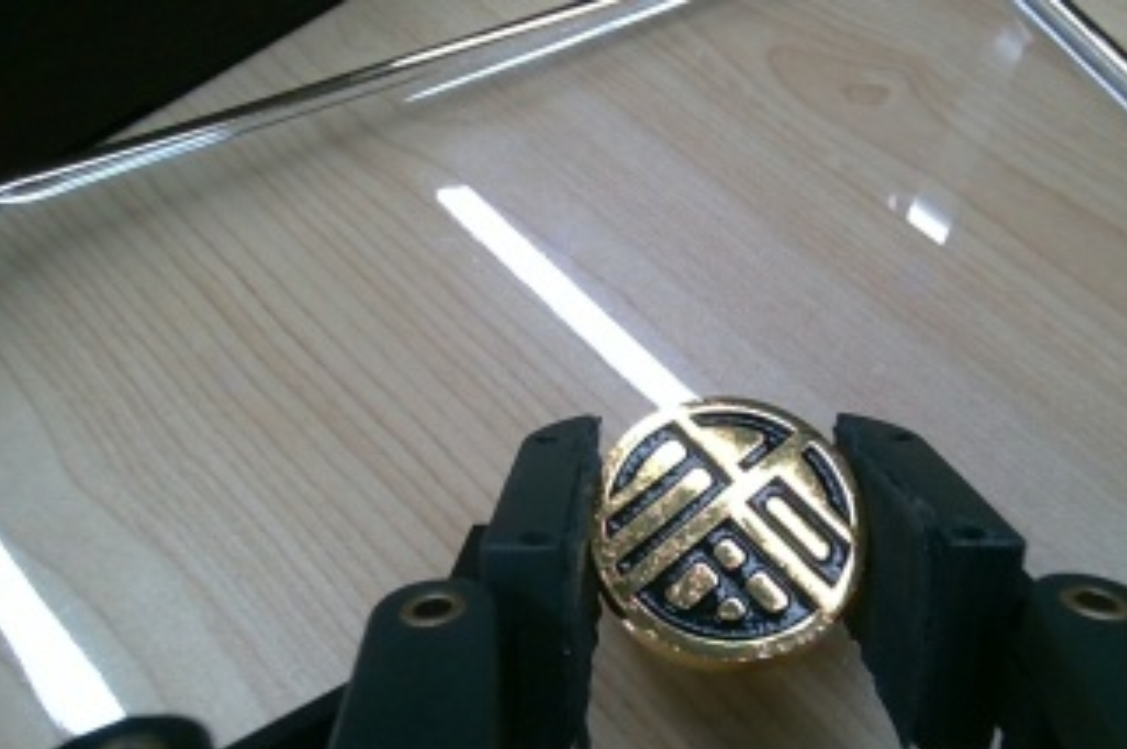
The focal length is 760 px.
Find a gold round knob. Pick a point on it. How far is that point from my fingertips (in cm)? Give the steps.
Where the fingertips would meet: at (709, 464), depth ≈ 11.2 cm
Gold round knob: at (726, 547), depth ≈ 8.0 cm
Forward = object depth − fingertip depth = 8.0 − 11.2 = -3.2 cm
Right of the fingertips ≈ -0.1 cm
Down from the fingertips ≈ 0.7 cm
Distance = √(forward² + right² + down²) = √((-3.2)² + (-0.1)² + 0.7²) = 3.3 cm
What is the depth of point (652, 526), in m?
0.082
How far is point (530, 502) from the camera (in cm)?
7.6
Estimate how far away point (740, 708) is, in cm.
11.0
